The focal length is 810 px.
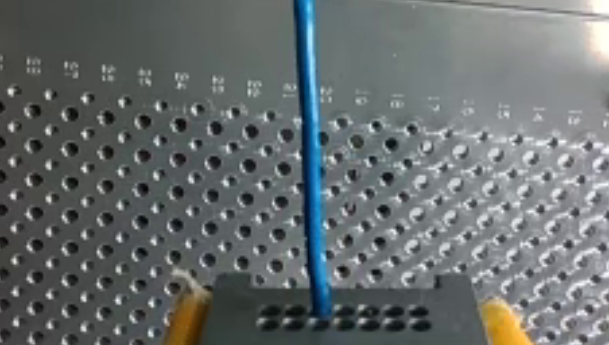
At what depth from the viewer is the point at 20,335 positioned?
496mm

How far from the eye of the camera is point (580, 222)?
0.466m

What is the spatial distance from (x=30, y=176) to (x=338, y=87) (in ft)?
0.598

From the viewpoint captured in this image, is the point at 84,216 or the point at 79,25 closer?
the point at 79,25

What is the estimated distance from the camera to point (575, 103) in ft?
1.467

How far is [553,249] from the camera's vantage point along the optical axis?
471 millimetres

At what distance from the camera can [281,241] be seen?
47.4 centimetres

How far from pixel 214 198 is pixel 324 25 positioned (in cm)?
11.8

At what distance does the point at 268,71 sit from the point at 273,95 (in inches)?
0.54

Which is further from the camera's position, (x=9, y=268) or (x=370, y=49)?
(x=9, y=268)

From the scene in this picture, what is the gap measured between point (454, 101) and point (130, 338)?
239 millimetres

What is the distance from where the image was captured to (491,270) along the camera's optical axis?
0.477 metres

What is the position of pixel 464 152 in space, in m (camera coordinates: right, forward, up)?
(0.092, 0.461, 0.012)

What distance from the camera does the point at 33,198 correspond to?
18.55 inches

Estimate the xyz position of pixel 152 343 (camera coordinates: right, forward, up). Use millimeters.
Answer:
(-93, 495, -104)

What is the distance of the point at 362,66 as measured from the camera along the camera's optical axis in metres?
0.445
